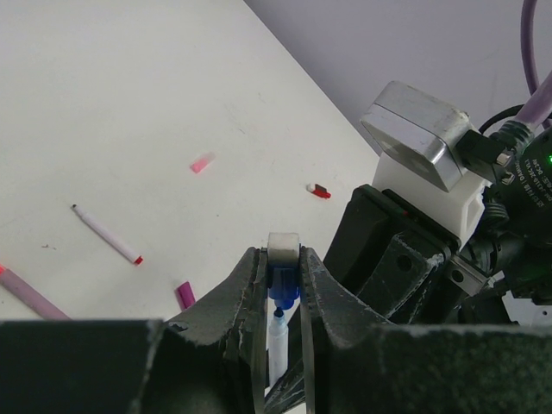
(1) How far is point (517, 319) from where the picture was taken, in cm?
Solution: 48.0cm
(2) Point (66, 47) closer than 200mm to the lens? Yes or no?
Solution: No
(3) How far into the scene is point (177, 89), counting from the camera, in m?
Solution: 0.543m
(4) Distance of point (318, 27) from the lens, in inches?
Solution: 30.6in
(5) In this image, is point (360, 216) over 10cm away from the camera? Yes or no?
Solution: Yes
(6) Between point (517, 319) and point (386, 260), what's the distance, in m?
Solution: 0.422m
